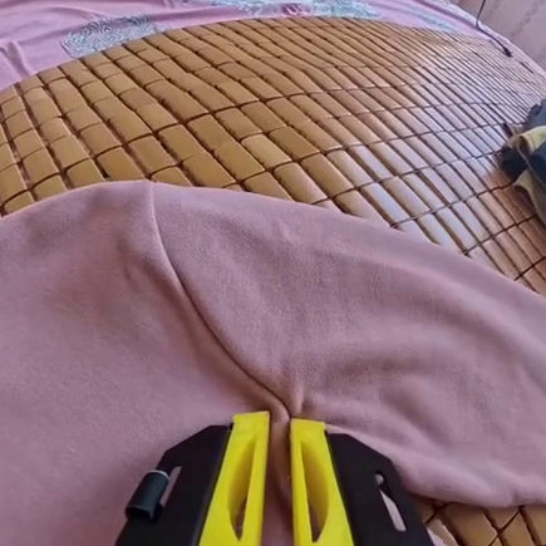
If I'm looking through this camera, how far away is the surface at (23, 288), in cm?
15.2 cm

Work out how far the surface at (111, 320) is from the camera's viewpoint. In cm, please.
15.1 cm

Pick the nearer of the surface at (531, 389) and the surface at (72, 427).
the surface at (72, 427)

From this vantage point, how far off is the surface at (323, 331), in cm?
16.1 cm

Camera-to-surface at (193, 283) range, in cm?
16.0 cm

